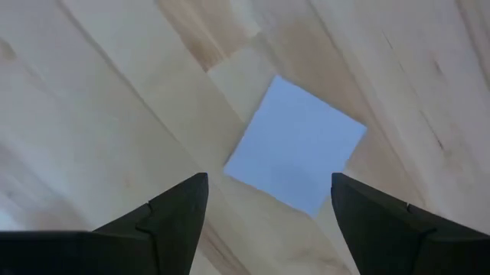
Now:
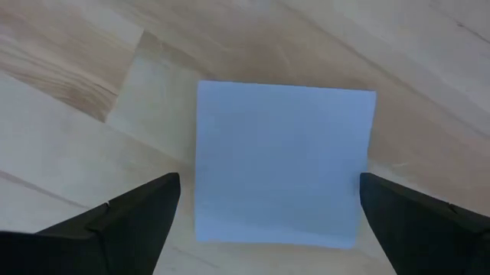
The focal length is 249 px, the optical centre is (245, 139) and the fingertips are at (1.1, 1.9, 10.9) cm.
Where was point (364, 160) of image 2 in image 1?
[342, 164]
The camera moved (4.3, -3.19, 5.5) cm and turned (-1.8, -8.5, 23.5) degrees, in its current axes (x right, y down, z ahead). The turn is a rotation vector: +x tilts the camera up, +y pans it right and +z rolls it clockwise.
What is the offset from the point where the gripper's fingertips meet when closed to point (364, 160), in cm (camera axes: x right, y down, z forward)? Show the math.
Same point in image 1: (342, 164)
Lens distortion: small
Corrected for the turn = (342, 164) rotated by (1.8, 8.5, -23.5) degrees = (387, 106)
Shift in y = 106 − 160 = -54 px
Pixels from centre = 106 − 139 = -33 px
Depth = (focal length × move down − pixels from centre × move ahead) ÷ shift = (249 × (-3.19) − (-33) × 5.5) ÷ (-54) = (-794.31 − (-181.5)) ÷ (-54) = -612.81 ÷ (-54) = 11.3 cm
Right of the camera = (x − centre x) × depth ÷ focal length = (364 − 245) × 11.3 ÷ 249 = 5.4 cm
Down from the camera = (y − centre y) × depth ÷ focal length = (160 − 139) × 11.3 ÷ 249 = 1.0 cm
Offset = (right, down, depth) − fingertips = (5.4, 1.0, 11.3) − (1.1, 1.9, 10.9) = (4.3, -0.9, 0.4) cm
Between the fingers? maybe
